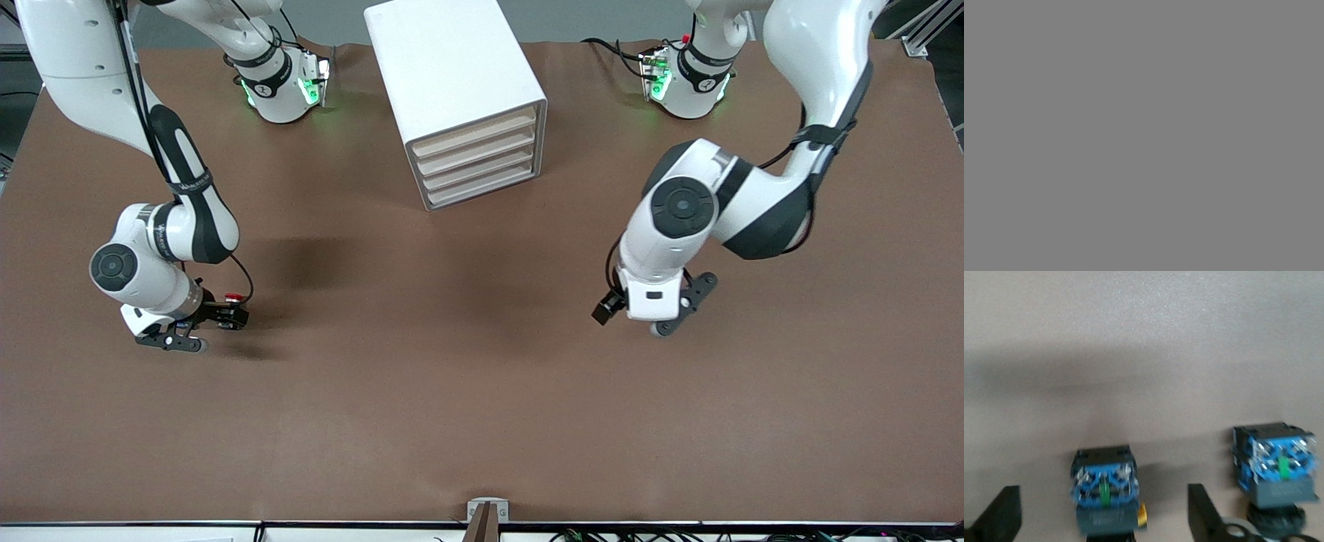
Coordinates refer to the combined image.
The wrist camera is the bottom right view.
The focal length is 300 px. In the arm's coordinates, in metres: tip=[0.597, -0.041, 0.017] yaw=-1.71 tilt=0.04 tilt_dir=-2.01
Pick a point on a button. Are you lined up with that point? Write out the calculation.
Button: at (1105, 500)
Going straight down, the gripper lands at: (1103, 490)
Offset right in the image ≈ 0.001 m
Offset up in the image ≈ -0.002 m
Image right, in the arm's axes = (cos(yaw), sin(yaw)) = (cos(-1.71), sin(-1.71)) = (-0.139, -0.990)
Image up, in the arm's axes = (-sin(yaw), cos(yaw)) = (0.990, -0.139)
Move = offset right * image right + offset up * image up = 0.001 * (-0.139, -0.990) + (-0.002) * (0.990, -0.139) = (-0.002, -0.001) m
Goal = tip + move = (0.597, -0.041) + (-0.002, -0.001) = (0.595, -0.042) m
Distance to move = sqrt((-0.002)^2 + (-0.001)^2) = 0.002 m
Lined up (within 0.02 m)? 0.002 < 0.02, so yes
